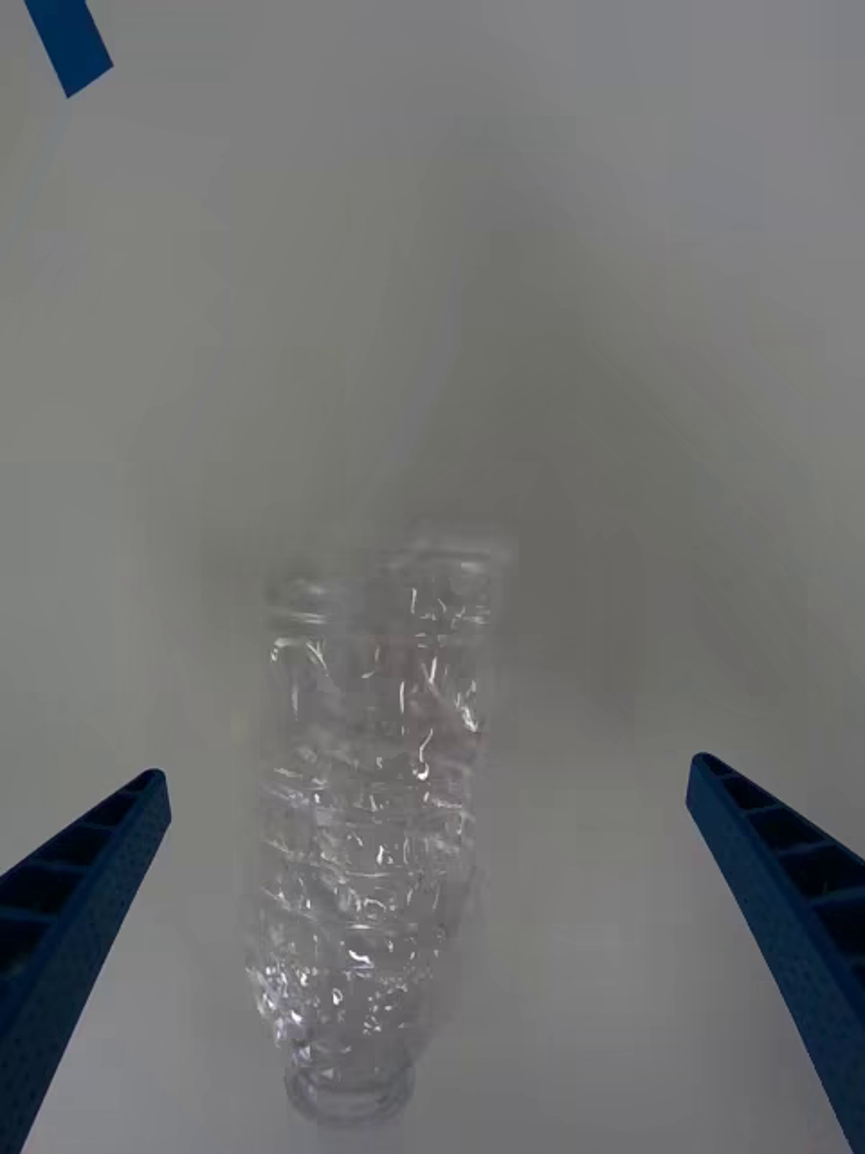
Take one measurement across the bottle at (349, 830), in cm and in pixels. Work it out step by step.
True size ≈ 6.7 cm
Endpoints: (260, 824), (472, 839)
Apparent size = √((472 − 260)² + (839 − 824)²) = 213 px
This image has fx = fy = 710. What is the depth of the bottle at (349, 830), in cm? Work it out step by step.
Distance = focal length × true size / apparent size = 710 × 6.7 / 213 = 22.3 cm
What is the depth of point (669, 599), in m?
0.195
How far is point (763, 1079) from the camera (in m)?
0.193
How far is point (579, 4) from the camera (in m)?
0.197
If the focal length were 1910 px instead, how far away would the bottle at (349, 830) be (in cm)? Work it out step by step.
Distance = focal length × true size / apparent size = 1910 × 6.7 / 213 = 60.1 cm
